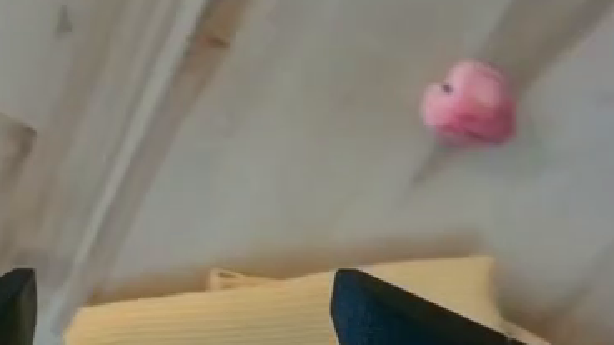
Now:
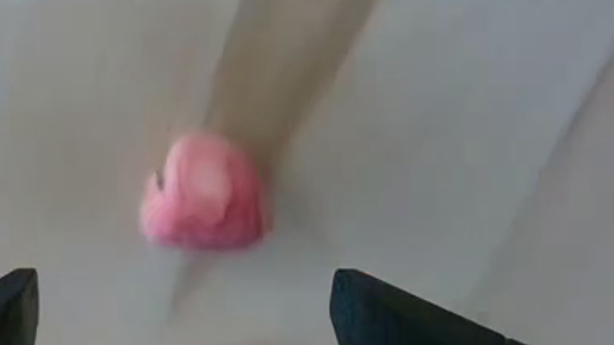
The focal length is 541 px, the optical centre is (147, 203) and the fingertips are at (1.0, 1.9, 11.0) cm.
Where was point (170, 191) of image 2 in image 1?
[457, 94]
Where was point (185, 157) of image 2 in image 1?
[470, 75]
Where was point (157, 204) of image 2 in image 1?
[441, 102]
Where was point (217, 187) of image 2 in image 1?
[489, 98]
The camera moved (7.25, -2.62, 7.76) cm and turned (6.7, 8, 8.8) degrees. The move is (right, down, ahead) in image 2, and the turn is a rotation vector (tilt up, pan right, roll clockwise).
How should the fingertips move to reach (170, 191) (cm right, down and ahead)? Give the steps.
Match in image 1: (457, 94)
Lens distortion: small
Corrected for the turn = (457, 94) rotated by (-6.7, -8, -8.8) degrees = (345, 127)
Shift in x = 345 − 170 = 175 px
Pixels from centre = 345 − 147 = 198 px
Depth = (focal length × move right − pixels from centre × move ahead) ÷ shift = (541 × 7.25 − 198 × 7.76) ÷ 175 = (3922.25 − 1536.48) ÷ 175 = 2385.77 ÷ 175 = 13.6 cm
Right of the camera = (x − centre x) × depth ÷ focal length = (170 − 147) × 13.6 ÷ 541 = 0.6 cm
Down from the camera = (y − centre y) × depth ÷ focal length = (191 − 203) × 13.6 ÷ 541 = -0.3 cm
From the fingertips = (right, down, depth) − fingertips = (0.6, -0.3, 13.6) − (1.0, 1.9, 11.0) = (-0.4, -2.2, 2.6) cm
Between the fingers? no
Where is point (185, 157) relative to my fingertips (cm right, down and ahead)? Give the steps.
Match in image 1: (470, 75)
Lens distortion: small
Corrected for the turn = (470, 75) rotated by (-6.7, -8, -8.8) degrees = (353, 108)
Shift in x = 353 − 185 = 168 px
Pixels from centre = 353 − 147 = 206 px
Depth = (focal length × move right − pixels from centre × move ahead) ÷ shift = (541 × 7.25 − 206 × 7.76) ÷ 168 = (3922.25 − 1598.56) ÷ 168 = 2323.69 ÷ 168 = 13.8 cm
Right of the camera = (x − centre x) × depth ÷ focal length = (185 − 147) × 13.8 ÷ 541 = 1.0 cm
Down from the camera = (y − centre y) × depth ÷ focal length = (157 − 203) × 13.8 ÷ 541 = -1.2 cm
From the fingertips = (right, down, depth) − fingertips = (1.0, -1.2, 13.8) − (1.0, 1.9, 11.0) = (0.0, -3.1, 2.8) cm
Between the fingers? no
